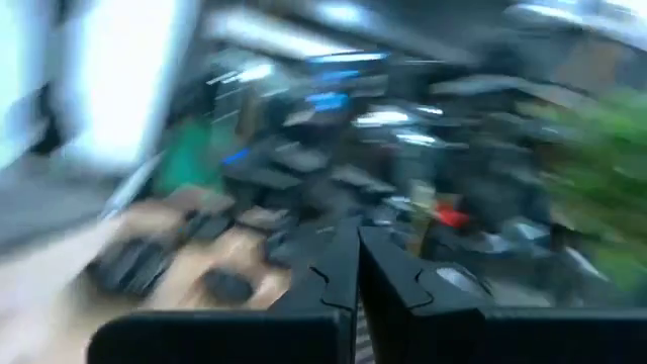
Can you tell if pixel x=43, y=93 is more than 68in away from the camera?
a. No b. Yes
a.
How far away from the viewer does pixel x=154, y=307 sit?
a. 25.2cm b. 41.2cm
b.
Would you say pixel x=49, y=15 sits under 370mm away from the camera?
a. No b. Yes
a.
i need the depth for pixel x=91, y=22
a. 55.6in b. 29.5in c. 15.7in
b.
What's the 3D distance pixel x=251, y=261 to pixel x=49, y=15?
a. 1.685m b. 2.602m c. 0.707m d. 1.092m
c.
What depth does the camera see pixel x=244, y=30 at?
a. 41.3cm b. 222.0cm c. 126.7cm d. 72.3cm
c.
